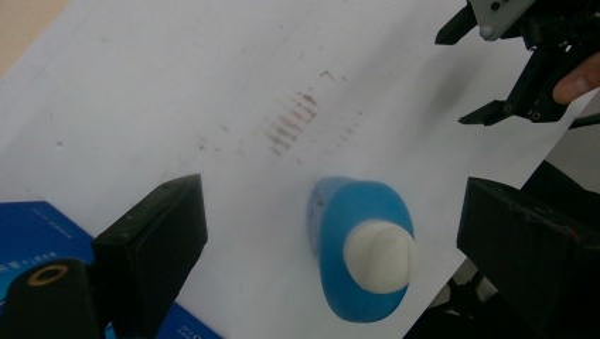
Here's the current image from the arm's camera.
(1) In this picture, how far from the camera is the spot at pixel (153, 89)?
A: 50.9 cm
B: 80.0 cm
C: 125.8 cm
D: 32.4 cm
Solution: D
(2) the depth at the white cap seen at (378, 256)?
A: 13.1 cm
B: 9.3 cm
C: 6.6 cm
Solution: A
(3) Looking from the camera, how much further away is the spot at pixel (552, 120) than the spot at pixel (353, 223)?
A: 10.1 cm
B: 6.8 cm
C: 4.6 cm
D: 15.1 cm
Solution: B
(4) Give me the direct distance from the spot at pixel (504, 112) to the white cap seen at (378, 256).
A: 19.4 cm
B: 12.9 cm
Solution: A
